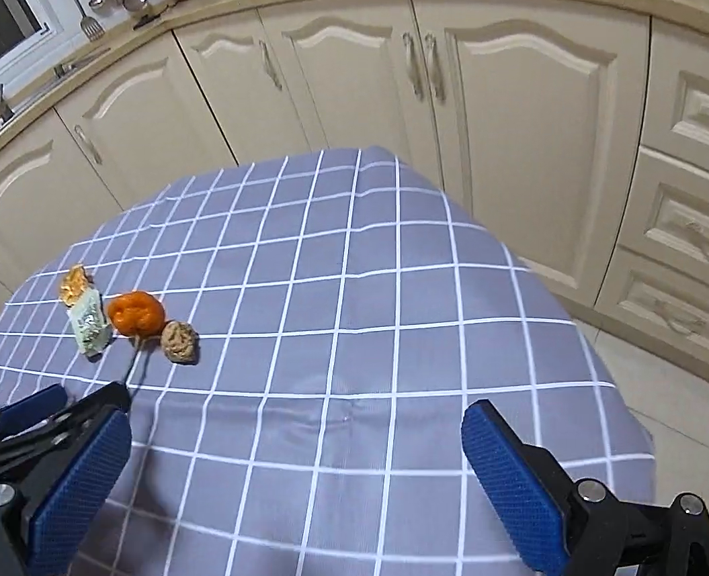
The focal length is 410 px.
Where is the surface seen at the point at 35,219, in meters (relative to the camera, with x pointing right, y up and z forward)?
(-0.863, 0.193, 0.878)

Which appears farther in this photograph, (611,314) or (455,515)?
(611,314)

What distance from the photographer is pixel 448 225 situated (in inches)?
10.06

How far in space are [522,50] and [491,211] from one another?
1.277 feet

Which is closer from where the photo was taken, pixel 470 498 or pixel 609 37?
pixel 470 498

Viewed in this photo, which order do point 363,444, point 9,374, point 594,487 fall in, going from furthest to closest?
point 9,374
point 363,444
point 594,487

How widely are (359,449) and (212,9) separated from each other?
109.1cm

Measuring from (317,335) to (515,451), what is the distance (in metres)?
0.15

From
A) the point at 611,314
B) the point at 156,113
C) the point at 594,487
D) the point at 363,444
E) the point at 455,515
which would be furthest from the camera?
the point at 156,113

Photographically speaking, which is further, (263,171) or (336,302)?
(263,171)

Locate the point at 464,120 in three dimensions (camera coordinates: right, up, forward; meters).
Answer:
(0.219, 0.320, 0.739)

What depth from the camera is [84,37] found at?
117.3cm

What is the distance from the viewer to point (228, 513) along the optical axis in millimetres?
169

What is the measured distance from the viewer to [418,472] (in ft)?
0.55

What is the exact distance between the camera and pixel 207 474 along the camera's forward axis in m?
0.18

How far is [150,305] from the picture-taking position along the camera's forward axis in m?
0.24

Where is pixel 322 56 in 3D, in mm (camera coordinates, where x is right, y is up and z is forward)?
(-55, 507, 806)

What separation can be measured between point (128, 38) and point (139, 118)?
27.6 centimetres

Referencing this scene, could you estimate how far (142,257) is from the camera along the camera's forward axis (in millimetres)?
312

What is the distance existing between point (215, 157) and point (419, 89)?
2.719ft

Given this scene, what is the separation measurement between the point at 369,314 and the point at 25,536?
0.634ft

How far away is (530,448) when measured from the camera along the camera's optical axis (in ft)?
0.30

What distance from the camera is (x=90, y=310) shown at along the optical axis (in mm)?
277
